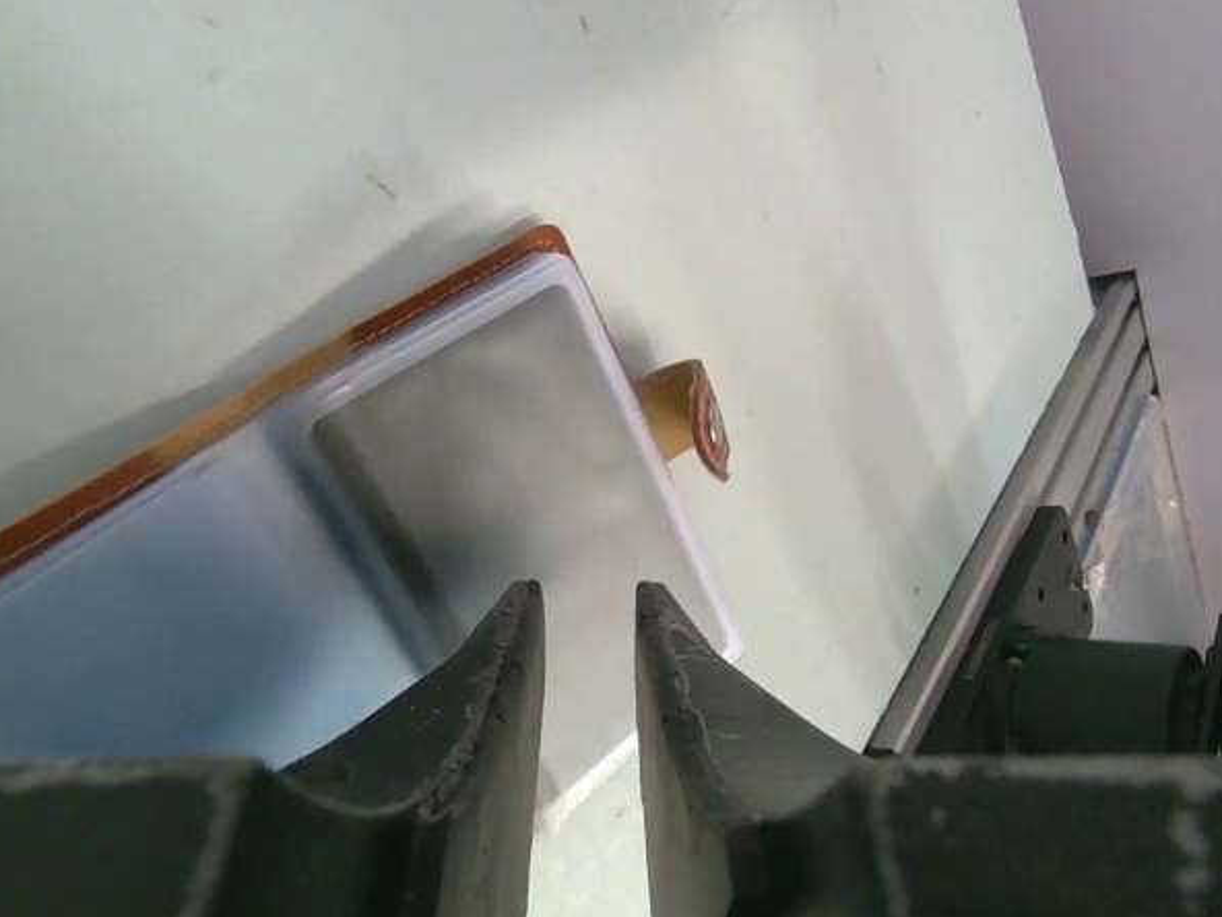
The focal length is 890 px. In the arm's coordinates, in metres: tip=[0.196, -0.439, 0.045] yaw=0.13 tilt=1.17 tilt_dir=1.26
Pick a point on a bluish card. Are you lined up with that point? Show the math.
Bluish card: pixel (131, 637)
Where the gripper would land if lowered vertically: (468, 600)
Gap right in the picture ~ -0.064 m
Gap up in the picture ~ -0.005 m
Picture right, in the arm's axes = (cos(yaw), sin(yaw)) = (cos(0.13), sin(0.13)) = (0.992, 0.130)
Picture up, in the arm's axes = (-sin(yaw), cos(yaw)) = (-0.130, 0.992)
Move = gap right * picture right + gap up * picture up = -0.064 * (0.992, 0.130) + (-0.005) * (-0.130, 0.992) = (-0.063, -0.013) m
Target = tip + move = (0.196, -0.439) + (-0.063, -0.013) = (0.133, -0.452) m
Distance to move = sqrt((-0.063)**2 + (-0.013)**2) = 0.064 m
Lined up (within 0.02 m)? 0.064 >= 0.02, so no
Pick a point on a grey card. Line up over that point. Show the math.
Grey card: pixel (481, 451)
Where the gripper would land if lowered vertically: (468, 600)
Gap right in the picture ~ -0.012 m
Gap up in the picture ~ 0.026 m
Picture right, in the arm's axes = (cos(yaw), sin(yaw)) = (cos(0.13), sin(0.13)) = (0.992, 0.130)
Picture up, in the arm's axes = (-sin(yaw), cos(yaw)) = (-0.130, 0.992)
Move = gap right * picture right + gap up * picture up = -0.012 * (0.992, 0.130) + 0.026 * (-0.130, 0.992) = (-0.015, 0.024) m
Target = tip + move = (0.196, -0.439) + (-0.015, 0.024) = (0.181, -0.415) m
Distance to move = sqrt((-0.015)**2 + 0.024**2) = 0.028 m
Lined up to begin with (within 0.02 m)? 0.028 >= 0.02, so no
